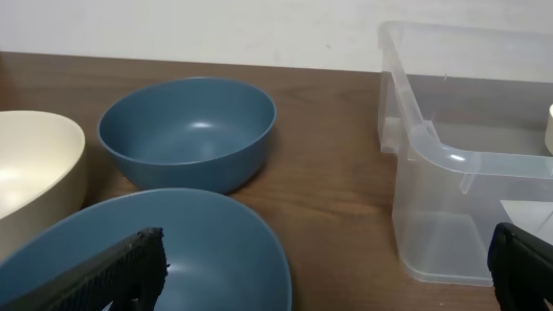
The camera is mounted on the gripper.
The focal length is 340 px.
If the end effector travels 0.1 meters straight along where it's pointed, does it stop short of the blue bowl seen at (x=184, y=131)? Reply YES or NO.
YES.
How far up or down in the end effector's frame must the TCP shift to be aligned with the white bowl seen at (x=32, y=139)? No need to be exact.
9 centimeters down.
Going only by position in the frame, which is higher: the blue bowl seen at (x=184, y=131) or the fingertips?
The blue bowl seen at (x=184, y=131).
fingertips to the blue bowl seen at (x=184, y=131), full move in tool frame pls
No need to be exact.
16 centimeters left / 11 centimeters down / 28 centimeters forward.
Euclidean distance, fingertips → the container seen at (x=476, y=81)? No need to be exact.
41 centimeters.
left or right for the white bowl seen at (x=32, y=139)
Left.
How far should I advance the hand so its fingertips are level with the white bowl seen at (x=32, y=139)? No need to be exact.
22 centimeters.
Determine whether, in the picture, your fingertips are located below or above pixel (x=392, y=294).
Above.
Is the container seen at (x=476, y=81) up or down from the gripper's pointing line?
Down.
